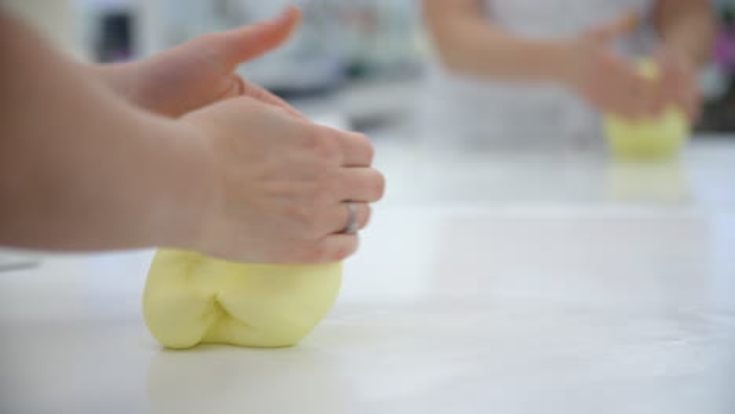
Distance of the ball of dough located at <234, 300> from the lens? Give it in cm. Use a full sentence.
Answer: From the lens, the ball of dough located at <234, 300> is about 66.3 centimeters away.
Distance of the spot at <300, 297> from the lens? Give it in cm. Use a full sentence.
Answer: From the lens, the spot at <300, 297> is about 66.4 centimeters away.
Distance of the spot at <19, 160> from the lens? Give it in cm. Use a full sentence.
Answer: From the lens, the spot at <19, 160> is about 50.6 centimeters away.
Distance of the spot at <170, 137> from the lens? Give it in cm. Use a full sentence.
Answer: From the lens, the spot at <170, 137> is about 55.6 centimeters away.
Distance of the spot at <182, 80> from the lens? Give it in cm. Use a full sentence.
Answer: From the lens, the spot at <182, 80> is about 67.3 centimeters away.
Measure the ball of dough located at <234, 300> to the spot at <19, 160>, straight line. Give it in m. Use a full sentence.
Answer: The distance from the ball of dough located at <234, 300> to the spot at <19, 160> is 0.187 meters.
